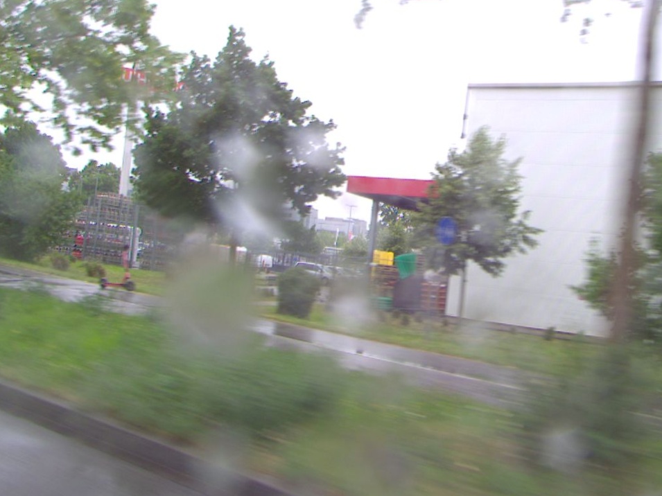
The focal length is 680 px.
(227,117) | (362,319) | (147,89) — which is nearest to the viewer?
(147,89)

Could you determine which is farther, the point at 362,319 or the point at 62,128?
the point at 362,319

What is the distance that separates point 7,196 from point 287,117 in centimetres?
1171

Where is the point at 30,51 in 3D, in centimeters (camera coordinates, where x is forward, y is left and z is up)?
(1287, 508, 324)

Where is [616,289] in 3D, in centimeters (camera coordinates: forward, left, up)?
(510, -223, -30)

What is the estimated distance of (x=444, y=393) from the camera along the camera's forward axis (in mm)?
8057

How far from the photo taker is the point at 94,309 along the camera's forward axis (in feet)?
41.4

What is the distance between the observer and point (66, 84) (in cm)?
1578

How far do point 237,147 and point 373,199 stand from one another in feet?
31.4

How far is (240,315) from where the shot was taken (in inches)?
655

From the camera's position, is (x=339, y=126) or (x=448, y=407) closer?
(x=448, y=407)

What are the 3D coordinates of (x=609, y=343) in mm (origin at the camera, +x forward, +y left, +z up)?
(5076, -2174, -721)

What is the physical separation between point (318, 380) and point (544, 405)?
7.38 ft

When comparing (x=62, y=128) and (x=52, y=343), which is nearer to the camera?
(x=52, y=343)

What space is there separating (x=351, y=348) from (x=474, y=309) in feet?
46.2

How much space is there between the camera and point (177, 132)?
27.6 meters

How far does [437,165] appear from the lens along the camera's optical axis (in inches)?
832

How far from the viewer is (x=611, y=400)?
16.3ft

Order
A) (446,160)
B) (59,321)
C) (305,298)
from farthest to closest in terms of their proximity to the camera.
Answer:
(446,160), (305,298), (59,321)

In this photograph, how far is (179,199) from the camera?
27887 mm

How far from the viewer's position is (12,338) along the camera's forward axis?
28.5ft

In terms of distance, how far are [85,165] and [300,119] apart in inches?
563

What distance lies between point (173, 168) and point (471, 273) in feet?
42.5
